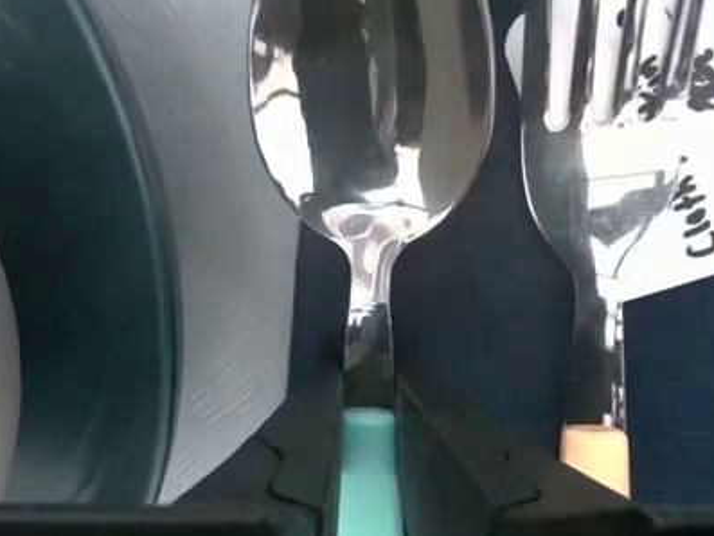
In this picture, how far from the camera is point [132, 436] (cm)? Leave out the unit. 12.9
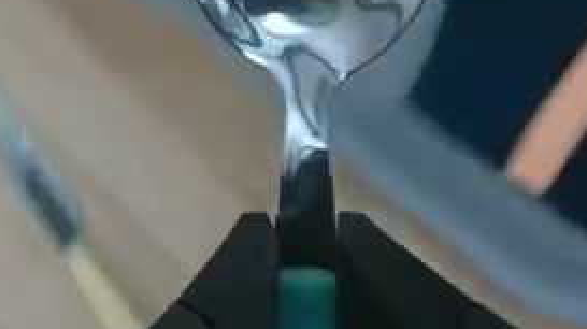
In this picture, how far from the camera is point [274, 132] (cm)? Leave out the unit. 31.7
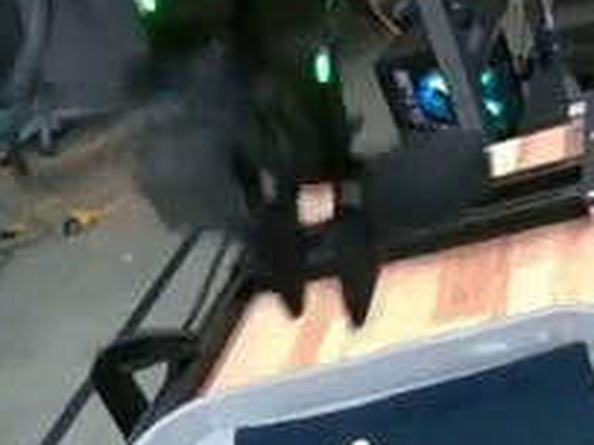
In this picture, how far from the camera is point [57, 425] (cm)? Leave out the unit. 263.7
